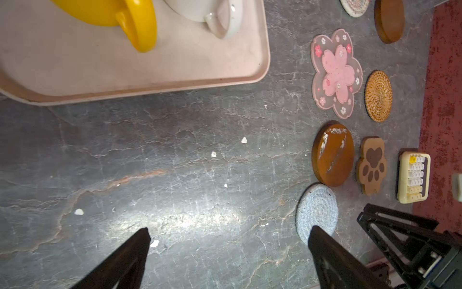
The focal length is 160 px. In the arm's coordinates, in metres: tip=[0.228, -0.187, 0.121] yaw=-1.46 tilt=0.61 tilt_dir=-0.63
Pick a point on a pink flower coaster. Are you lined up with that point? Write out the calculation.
Pink flower coaster: pixel (336, 72)
Spot straight below the gripper: (187, 185)
Gap right in the picture ≈ 0.275 m
Gap up in the picture ≈ 0.167 m
Picture right, in the arm's axes = (cos(yaw), sin(yaw)) = (cos(-1.46), sin(-1.46)) = (0.111, -0.994)
Picture up, in the arm's axes = (-sin(yaw), cos(yaw)) = (0.994, 0.111)
Move = gap right · picture right + gap up · picture up = 0.275 · (0.111, -0.994) + 0.167 · (0.994, 0.111) = (0.197, -0.255) m
New position = tip + move = (0.228, -0.187) + (0.197, -0.255) = (0.425, -0.442) m
Length of the move = √(0.197² + (-0.255)²) = 0.322 m
Lined up (within 0.02 m)? 0.322 ≥ 0.02, so no
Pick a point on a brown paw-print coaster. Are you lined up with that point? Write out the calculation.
Brown paw-print coaster: pixel (372, 165)
Spot straight below the gripper: (187, 185)
Gap right in the picture ≈ 0.407 m
Gap up in the picture ≈ -0.005 m, ignoring height (the point only appears above the landing spot because of the viewpoint)
Picture right, in the arm's axes = (cos(yaw), sin(yaw)) = (cos(-1.46), sin(-1.46)) = (0.111, -0.994)
Picture up, in the arm's axes = (-sin(yaw), cos(yaw)) = (0.994, 0.111)
Move = gap right · picture right + gap up · picture up = 0.407 · (0.111, -0.994) + (-0.005) · (0.994, 0.111) = (0.040, -0.405) m
New position = tip + move = (0.228, -0.187) + (0.040, -0.405) = (0.268, -0.592) m
Length of the move = √(0.040² + (-0.405)²) = 0.407 m
Lined up (within 0.02 m)? 0.407 ≥ 0.02, so no
